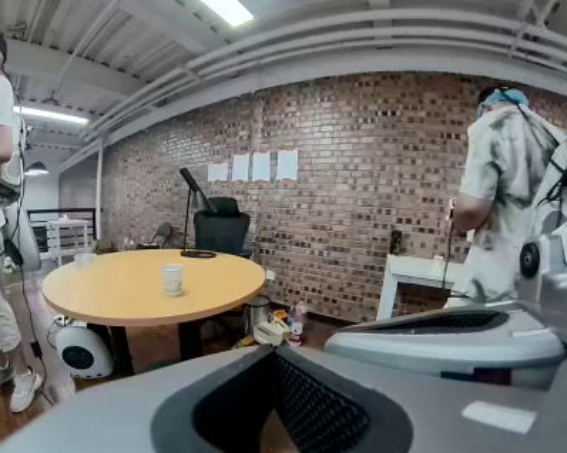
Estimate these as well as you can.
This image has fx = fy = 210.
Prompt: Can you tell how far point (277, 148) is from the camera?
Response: 223 cm

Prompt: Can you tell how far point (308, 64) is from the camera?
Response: 207 cm

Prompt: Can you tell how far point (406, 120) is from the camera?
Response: 172 cm

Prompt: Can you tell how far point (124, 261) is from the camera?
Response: 98 cm

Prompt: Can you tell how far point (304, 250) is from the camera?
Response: 213 cm

